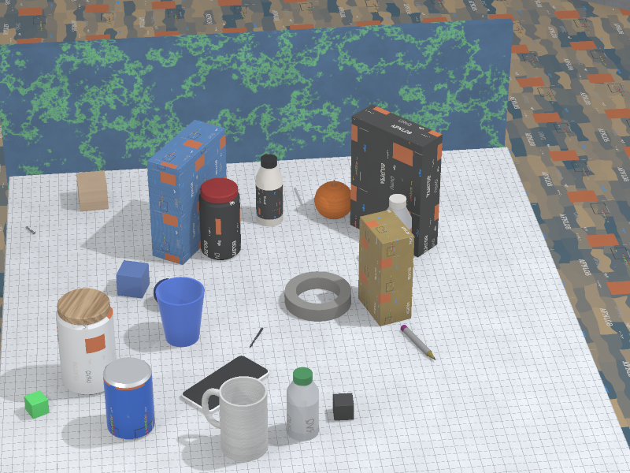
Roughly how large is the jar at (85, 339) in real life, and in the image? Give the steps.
Actual size: about 17.0 cm
Edges: (82, 288), (90, 394)
Size in the image = sqrt((90 - 82)^2 + (394 - 288)^2) = 106 px
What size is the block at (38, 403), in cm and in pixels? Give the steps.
Actual size: about 3.8 cm
Edges: (25, 408), (47, 400)
Size in the image = sqrt((47 - 25)^2 + (408 - 400)^2) = 23 px
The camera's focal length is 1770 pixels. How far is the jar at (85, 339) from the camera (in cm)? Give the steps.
Depth = focal length * actual size / size in the image = 1770 * 17.0 / 106 = 283.9 cm
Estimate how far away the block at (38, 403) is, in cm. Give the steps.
Depth = focal length * actual size / size in the image = 1770 * 3.8 / 23 = 292.4 cm
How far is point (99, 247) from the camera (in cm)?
317.7
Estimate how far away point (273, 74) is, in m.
3.40
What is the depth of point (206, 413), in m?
2.72
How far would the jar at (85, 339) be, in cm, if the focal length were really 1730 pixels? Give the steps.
Depth = focal length * actual size / size in the image = 1730 * 17.0 / 106 = 277.5 cm
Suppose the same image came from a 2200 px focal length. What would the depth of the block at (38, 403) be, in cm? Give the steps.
Depth = focal length * actual size / size in the image = 2200 * 3.8 / 23 = 363.5 cm
